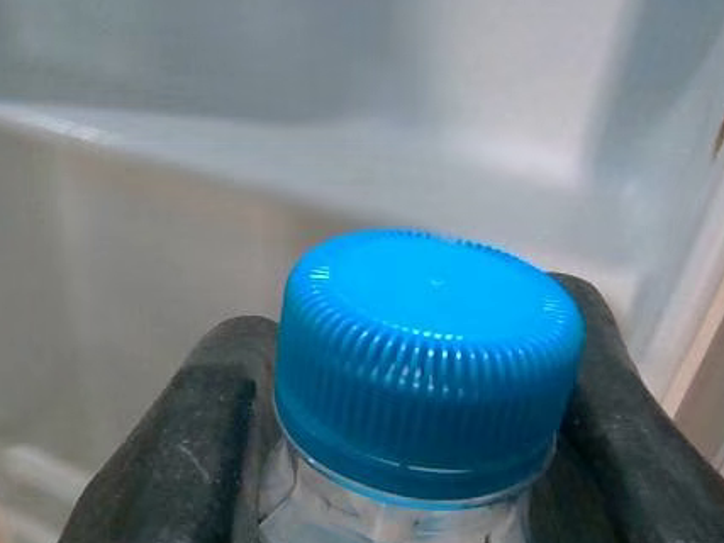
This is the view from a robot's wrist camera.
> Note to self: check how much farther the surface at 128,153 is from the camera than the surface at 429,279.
Around 205 mm
